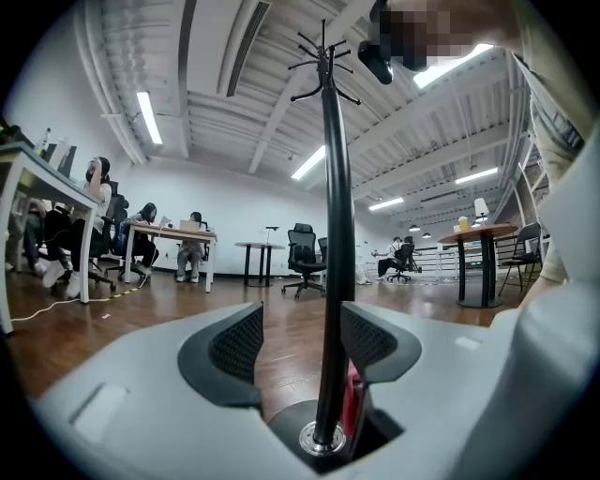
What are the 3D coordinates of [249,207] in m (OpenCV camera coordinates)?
(-1.260, -0.687, 3.322)

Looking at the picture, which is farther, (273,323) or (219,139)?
(219,139)

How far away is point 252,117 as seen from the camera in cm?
206.2

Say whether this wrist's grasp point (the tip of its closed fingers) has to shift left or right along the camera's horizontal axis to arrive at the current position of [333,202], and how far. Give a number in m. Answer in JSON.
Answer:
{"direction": "right", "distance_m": 0.049}

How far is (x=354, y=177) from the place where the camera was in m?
3.872

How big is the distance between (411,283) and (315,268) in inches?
99.96

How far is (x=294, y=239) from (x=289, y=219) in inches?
62.53

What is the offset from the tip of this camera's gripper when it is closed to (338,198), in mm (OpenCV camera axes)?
(58, -119, 128)

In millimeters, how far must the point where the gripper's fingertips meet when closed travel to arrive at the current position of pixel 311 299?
1744

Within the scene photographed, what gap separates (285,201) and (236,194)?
4.269 feet

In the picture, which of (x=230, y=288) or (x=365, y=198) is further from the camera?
(x=365, y=198)

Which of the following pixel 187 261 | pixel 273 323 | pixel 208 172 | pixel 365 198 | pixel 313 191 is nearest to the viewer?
pixel 273 323

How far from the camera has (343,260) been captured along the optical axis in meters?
0.217

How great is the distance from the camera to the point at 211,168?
9.534ft

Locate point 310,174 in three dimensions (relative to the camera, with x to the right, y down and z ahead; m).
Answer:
(0.275, -1.743, 3.857)

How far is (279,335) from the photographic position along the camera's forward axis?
0.773 m

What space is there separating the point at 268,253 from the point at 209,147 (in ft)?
9.608

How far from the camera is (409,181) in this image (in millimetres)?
3632

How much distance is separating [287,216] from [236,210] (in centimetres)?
132.6

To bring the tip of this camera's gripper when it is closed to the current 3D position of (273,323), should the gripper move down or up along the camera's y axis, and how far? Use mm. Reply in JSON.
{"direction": "down", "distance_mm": 601}

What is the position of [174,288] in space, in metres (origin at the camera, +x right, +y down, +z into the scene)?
(-1.641, 0.687, 1.411)

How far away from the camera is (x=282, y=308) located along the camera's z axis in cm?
128.5

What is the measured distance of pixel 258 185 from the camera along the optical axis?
347.6 centimetres

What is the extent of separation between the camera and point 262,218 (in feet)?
11.341

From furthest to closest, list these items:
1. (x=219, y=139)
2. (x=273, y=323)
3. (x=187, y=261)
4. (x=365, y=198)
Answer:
(x=365, y=198) > (x=219, y=139) > (x=187, y=261) > (x=273, y=323)

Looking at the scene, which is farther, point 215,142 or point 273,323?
point 215,142

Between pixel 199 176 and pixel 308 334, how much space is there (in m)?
3.725
